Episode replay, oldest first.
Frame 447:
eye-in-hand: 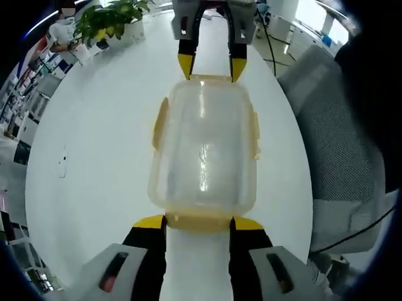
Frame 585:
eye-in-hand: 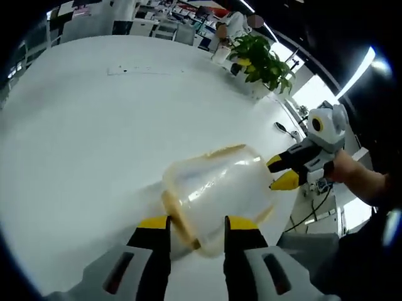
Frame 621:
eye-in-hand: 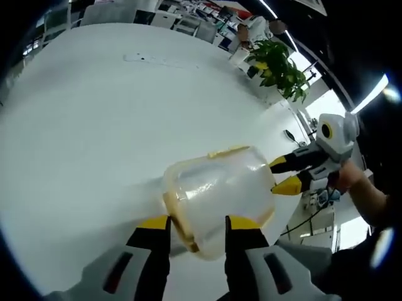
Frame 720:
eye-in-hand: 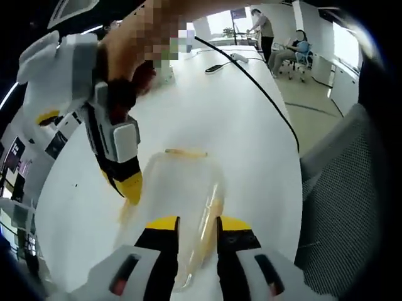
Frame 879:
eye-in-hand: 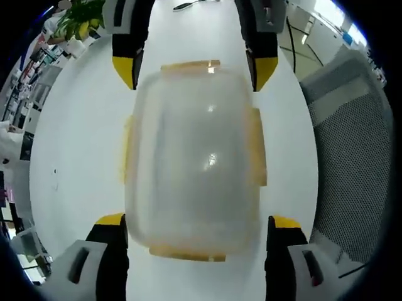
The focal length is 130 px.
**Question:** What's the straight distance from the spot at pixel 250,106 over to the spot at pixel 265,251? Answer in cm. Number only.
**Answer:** 21.4

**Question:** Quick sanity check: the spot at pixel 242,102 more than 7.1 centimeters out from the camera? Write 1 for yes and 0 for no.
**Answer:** 1

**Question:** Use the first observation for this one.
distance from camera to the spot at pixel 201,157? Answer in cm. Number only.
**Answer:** 16.8

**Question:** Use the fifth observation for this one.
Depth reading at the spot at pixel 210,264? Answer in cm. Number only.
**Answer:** 14.0

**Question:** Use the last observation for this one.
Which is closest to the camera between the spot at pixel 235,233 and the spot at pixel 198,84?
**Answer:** spot at pixel 235,233

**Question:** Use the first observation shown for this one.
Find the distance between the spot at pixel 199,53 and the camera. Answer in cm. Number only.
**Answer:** 31.7

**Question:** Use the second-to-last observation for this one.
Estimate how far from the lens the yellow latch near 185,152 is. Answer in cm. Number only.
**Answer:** 28.0

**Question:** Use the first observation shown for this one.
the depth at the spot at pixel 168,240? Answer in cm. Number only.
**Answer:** 17.4

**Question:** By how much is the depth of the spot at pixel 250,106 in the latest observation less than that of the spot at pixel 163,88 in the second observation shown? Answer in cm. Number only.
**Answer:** 14.0

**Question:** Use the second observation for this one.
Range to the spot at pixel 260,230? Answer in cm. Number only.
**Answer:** 23.3

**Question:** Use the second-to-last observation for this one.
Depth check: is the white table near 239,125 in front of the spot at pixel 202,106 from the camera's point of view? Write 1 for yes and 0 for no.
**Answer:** 1

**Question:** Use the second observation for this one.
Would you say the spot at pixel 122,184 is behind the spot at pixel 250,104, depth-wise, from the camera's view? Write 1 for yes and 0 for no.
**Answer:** 0

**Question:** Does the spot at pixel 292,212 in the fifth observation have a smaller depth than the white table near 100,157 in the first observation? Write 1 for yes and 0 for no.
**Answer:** 1

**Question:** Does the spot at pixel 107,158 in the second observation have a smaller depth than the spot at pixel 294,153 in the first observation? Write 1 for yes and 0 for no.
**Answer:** 1

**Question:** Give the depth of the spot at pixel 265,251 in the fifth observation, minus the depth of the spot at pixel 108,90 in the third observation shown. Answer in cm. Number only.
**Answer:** -6.0

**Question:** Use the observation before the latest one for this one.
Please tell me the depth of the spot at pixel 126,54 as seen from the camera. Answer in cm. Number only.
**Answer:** 6.8

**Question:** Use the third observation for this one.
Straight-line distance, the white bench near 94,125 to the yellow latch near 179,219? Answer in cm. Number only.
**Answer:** 18.8

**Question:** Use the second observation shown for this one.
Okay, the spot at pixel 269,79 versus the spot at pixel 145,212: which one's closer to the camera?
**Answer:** spot at pixel 145,212

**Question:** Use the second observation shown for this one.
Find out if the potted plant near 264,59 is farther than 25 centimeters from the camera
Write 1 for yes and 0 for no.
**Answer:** 1

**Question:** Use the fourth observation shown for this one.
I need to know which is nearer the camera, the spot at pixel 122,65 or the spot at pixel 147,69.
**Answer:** spot at pixel 122,65

